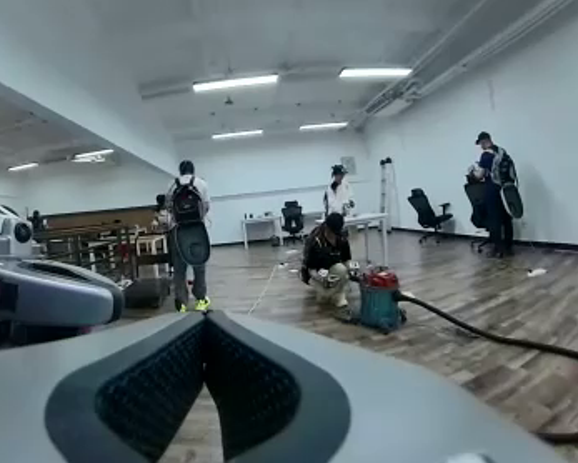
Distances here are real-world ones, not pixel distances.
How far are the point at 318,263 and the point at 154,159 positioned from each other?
3468mm

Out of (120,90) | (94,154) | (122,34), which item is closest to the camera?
(122,34)

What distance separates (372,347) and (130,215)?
5263 millimetres

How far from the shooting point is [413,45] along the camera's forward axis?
370.4 cm

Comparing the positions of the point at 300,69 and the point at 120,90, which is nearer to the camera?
the point at 120,90

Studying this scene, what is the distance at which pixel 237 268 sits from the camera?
415.2 centimetres

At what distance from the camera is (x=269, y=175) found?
18.694 feet

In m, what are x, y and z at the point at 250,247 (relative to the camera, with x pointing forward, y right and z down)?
(5.862, -0.865, 0.374)

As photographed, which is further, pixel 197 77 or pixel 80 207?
pixel 80 207

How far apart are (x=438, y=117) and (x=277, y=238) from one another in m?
4.096

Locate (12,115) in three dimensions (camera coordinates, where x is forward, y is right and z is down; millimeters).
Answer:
(2544, -5051, -2081)

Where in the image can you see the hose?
(552, 348)

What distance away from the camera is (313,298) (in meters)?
2.799

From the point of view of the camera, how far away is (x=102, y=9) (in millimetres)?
1702

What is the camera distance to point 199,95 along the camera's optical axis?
4.071 meters

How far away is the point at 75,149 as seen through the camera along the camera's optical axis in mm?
4367

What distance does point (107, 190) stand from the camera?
4.804m

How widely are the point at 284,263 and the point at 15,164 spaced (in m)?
7.143

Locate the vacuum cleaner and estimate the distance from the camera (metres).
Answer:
(378, 302), 2.022 metres
